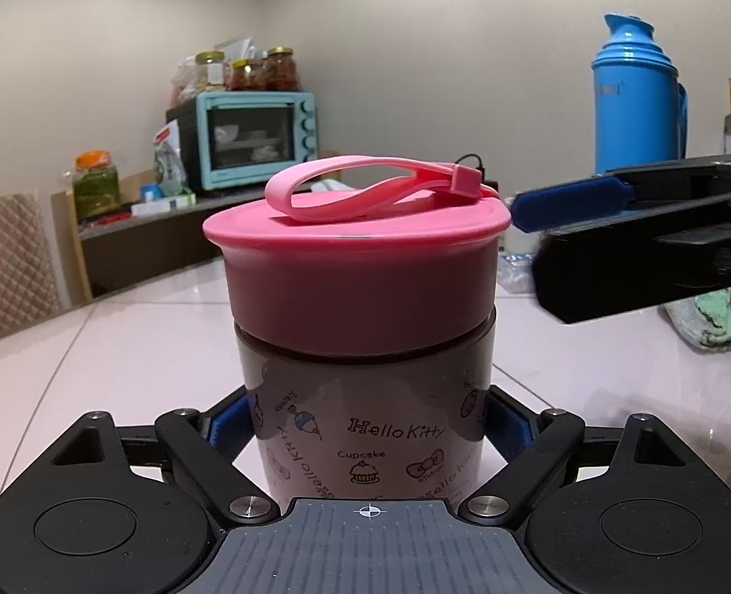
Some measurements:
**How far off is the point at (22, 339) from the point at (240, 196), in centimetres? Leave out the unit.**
80.5

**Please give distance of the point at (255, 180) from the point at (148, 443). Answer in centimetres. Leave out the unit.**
120.2

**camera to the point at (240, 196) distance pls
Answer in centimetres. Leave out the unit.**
108.4

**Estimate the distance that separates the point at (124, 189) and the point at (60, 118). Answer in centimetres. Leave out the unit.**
33.1

